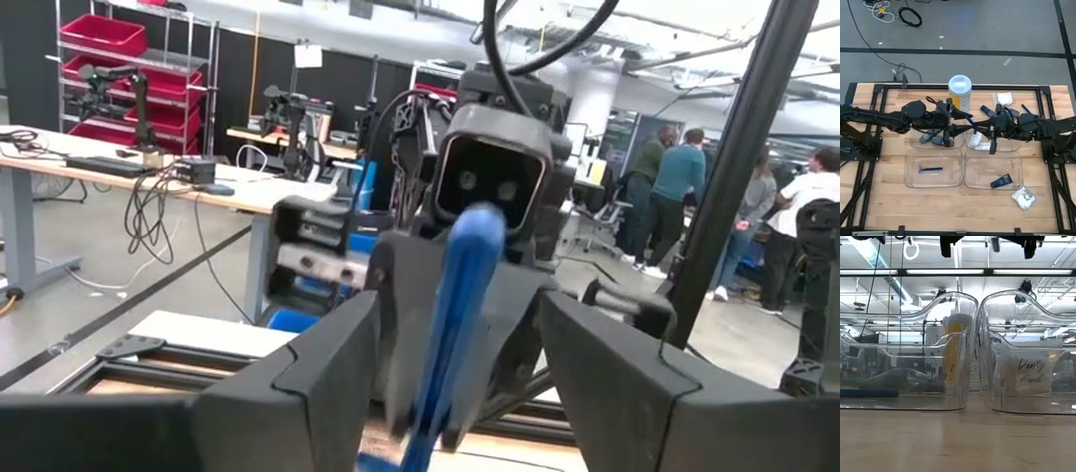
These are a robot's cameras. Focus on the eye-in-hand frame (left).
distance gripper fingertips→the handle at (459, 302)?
The handle at (459, 302) is 0.023m away.
